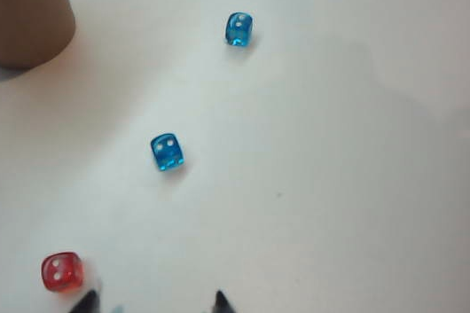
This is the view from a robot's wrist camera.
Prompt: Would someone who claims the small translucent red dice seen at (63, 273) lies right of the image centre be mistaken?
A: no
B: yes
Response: B

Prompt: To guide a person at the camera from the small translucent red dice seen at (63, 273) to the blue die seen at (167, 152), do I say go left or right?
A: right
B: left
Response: A

